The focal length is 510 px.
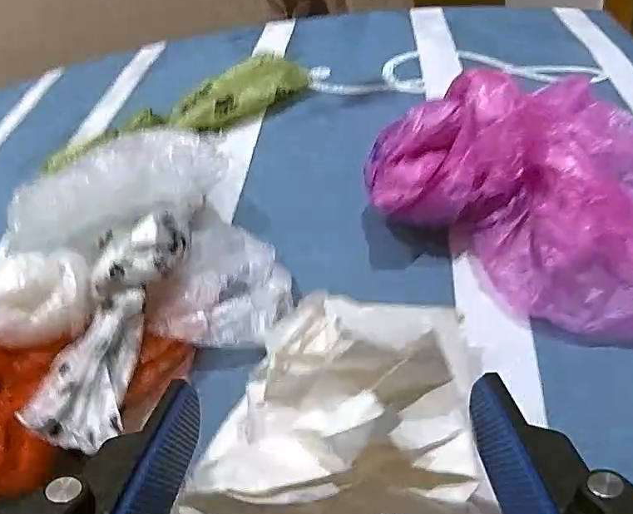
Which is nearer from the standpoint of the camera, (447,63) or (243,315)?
(243,315)

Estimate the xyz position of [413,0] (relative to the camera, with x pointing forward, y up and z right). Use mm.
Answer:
(798, 443, 164)

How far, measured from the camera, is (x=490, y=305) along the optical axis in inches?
7.48

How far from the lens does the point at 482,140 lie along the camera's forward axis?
7.32 inches

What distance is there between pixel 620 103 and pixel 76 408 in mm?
327

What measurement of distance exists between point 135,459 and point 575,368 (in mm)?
148

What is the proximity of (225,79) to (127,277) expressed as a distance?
7.79 inches

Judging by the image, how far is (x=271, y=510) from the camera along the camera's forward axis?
9.7cm

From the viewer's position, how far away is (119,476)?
0.256 ft

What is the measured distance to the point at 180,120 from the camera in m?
0.311

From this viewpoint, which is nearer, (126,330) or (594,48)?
(126,330)

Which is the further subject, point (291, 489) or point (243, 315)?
point (243, 315)

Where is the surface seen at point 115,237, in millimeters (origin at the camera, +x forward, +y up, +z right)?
(201, 8, -83)

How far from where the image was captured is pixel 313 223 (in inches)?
9.43

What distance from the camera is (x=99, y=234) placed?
0.690 ft

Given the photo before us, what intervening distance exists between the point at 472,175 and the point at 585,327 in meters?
0.073

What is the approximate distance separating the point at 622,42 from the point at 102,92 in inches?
17.17

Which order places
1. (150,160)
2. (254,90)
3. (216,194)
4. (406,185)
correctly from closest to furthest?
(406,185) < (150,160) < (216,194) < (254,90)

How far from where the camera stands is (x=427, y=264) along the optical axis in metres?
0.210

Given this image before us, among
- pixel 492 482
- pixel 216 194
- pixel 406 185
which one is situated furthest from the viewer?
pixel 216 194

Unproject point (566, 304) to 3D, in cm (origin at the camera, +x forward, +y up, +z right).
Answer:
(17.0, -1.7, 9.0)

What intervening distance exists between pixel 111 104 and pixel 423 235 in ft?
0.961

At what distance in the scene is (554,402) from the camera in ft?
0.515
